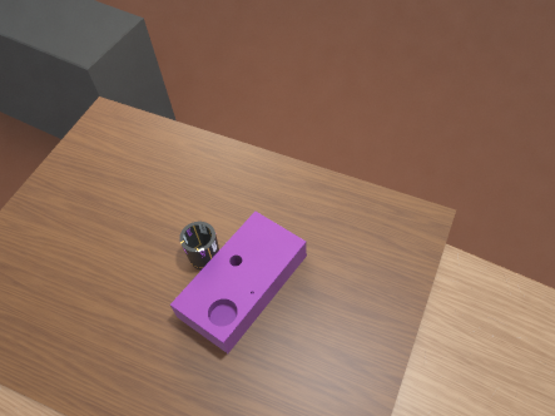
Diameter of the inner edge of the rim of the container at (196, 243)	1.4 inches
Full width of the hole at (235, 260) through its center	0.6 inches
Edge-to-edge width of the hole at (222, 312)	1.4 inches
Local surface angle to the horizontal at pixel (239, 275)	0 deg
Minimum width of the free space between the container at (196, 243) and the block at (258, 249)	0.2 inches
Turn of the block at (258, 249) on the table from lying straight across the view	53 deg
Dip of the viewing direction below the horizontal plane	55 deg
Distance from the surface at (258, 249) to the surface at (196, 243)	3.6 inches
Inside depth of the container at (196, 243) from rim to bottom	1.9 inches
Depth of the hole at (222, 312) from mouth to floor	0.6 inches
